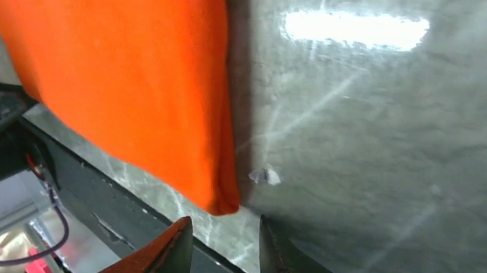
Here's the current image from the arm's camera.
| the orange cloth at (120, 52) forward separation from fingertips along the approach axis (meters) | 0.051 |
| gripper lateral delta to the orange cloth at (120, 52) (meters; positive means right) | -0.044 |
